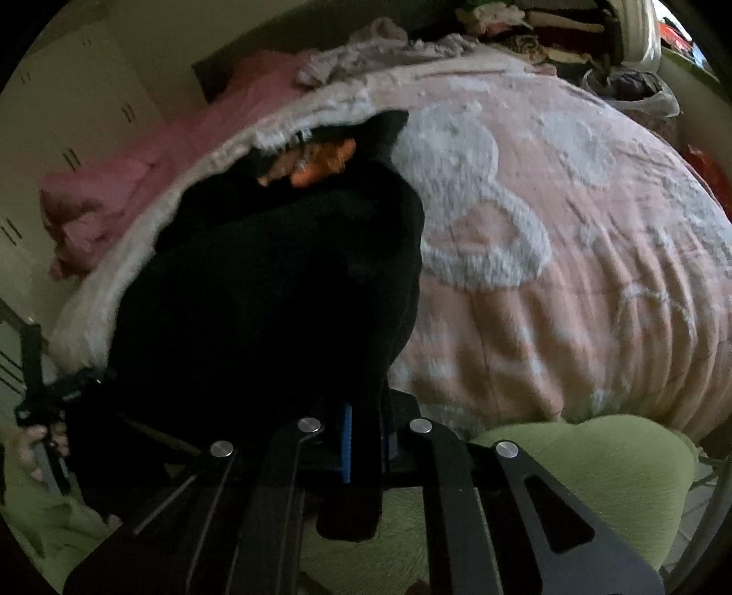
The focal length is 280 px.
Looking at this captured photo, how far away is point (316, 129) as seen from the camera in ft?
1.26

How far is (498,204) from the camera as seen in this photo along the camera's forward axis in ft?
0.60

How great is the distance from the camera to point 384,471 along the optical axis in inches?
2.58

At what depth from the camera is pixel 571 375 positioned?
12.1 cm

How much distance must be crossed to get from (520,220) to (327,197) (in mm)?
154

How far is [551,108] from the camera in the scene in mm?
266

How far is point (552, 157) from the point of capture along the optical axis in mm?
198

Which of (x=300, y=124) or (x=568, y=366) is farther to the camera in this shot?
(x=300, y=124)

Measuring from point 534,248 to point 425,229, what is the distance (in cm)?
7.9

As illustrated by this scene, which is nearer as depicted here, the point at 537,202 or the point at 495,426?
the point at 495,426

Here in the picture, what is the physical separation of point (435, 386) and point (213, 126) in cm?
113.1

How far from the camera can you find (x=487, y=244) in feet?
0.55

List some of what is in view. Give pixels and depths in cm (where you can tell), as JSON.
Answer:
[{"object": "green cushion", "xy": [595, 462]}, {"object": "quilt", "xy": [572, 256], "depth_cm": 14.4}]

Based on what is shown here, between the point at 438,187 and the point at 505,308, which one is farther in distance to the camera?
the point at 438,187

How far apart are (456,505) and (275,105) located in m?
1.15

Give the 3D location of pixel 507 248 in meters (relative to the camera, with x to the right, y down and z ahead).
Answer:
(0.092, -0.034, 0.161)

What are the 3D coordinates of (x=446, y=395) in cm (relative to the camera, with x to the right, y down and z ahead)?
(4.5, 5.1, 14.3)

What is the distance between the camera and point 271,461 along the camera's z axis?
0.06 metres
